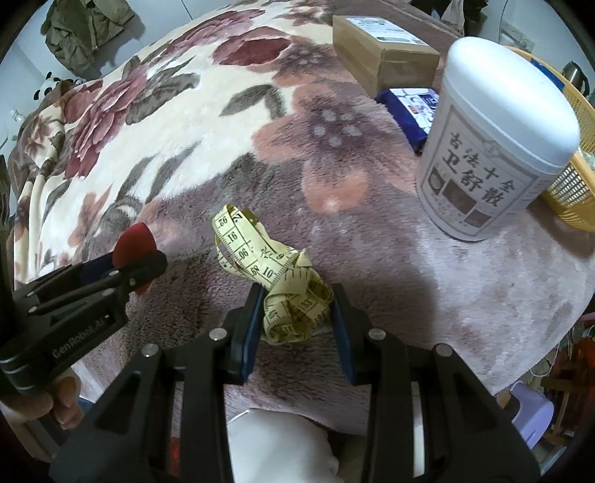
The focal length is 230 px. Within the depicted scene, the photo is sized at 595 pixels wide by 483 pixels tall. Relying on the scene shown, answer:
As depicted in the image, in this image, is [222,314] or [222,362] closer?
[222,362]

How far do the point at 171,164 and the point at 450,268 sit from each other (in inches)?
13.13

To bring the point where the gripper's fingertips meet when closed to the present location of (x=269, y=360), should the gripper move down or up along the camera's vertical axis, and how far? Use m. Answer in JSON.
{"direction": "down", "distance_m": 0.054}

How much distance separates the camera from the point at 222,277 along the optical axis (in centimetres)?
19.4

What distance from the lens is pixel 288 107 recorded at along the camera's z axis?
244 mm

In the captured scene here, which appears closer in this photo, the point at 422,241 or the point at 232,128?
the point at 422,241

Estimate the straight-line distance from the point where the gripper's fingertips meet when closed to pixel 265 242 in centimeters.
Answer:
4.3

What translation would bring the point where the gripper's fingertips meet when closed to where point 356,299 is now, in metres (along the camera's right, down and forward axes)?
(0.044, 0.008, 0.026)

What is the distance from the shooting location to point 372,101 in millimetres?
234

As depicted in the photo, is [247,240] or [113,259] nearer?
[247,240]

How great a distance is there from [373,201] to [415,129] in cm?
9.9

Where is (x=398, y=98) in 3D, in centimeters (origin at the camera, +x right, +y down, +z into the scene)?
(11.8, -15.6, 20.4)

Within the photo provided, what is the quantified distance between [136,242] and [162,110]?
342 millimetres

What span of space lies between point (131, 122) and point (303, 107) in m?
0.447

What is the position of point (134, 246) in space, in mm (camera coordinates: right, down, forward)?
(-114, 7, 135)

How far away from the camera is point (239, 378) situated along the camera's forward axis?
62mm

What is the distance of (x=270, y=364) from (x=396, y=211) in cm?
15.6

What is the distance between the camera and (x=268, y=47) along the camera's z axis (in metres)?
0.315

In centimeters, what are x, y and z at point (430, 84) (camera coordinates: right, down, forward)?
(17.7, -19.9, 20.8)

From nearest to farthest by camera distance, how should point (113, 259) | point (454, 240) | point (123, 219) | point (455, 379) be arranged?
point (455, 379)
point (113, 259)
point (454, 240)
point (123, 219)

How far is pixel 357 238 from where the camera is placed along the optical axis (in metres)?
0.175

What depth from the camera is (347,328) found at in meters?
0.079

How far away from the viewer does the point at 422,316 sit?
13.9 centimetres

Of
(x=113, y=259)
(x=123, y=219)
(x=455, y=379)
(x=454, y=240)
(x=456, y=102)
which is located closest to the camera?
(x=455, y=379)

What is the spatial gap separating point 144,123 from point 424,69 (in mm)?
494

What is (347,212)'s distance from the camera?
0.612 feet

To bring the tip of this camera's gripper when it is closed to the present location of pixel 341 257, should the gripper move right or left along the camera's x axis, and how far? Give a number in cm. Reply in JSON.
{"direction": "right", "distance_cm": 3.5}
